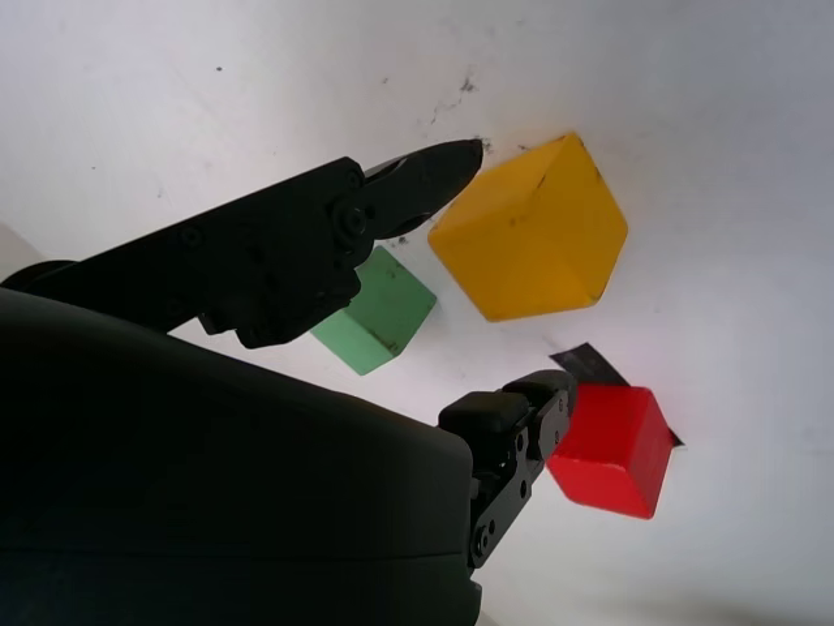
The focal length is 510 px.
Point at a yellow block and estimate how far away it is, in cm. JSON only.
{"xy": [531, 238], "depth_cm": 16.2}
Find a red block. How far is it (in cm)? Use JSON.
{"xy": [609, 463], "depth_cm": 23.6}
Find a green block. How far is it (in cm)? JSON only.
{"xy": [366, 333], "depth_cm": 26.6}
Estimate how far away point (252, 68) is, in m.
0.244
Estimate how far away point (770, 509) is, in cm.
27.5
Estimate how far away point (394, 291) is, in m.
0.282
